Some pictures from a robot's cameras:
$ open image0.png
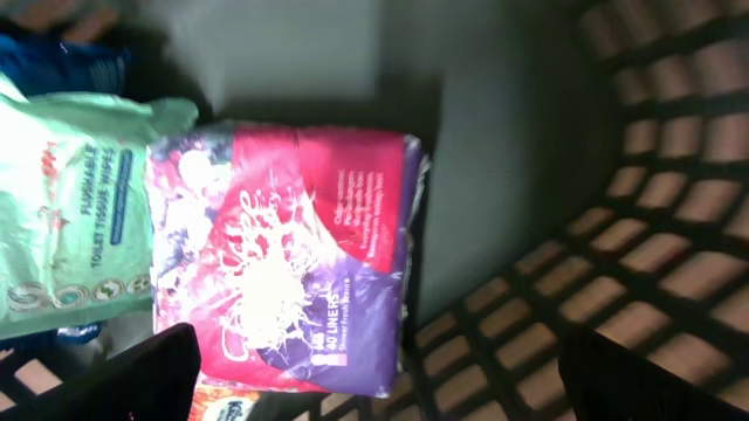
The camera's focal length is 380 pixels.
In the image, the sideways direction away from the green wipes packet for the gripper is right.
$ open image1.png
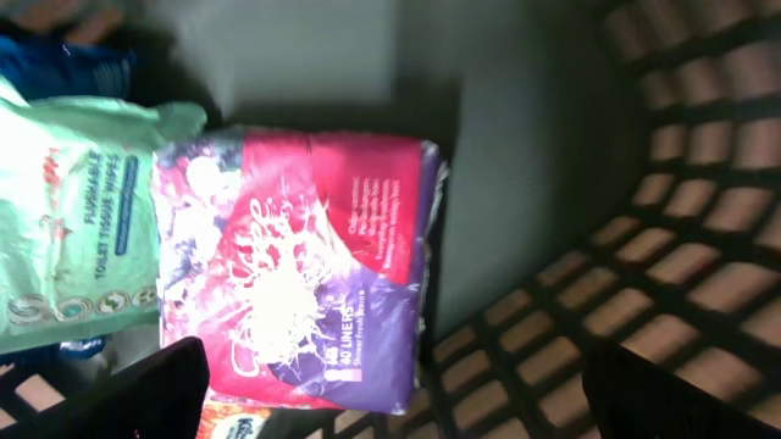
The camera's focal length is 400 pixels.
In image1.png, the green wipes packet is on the left.
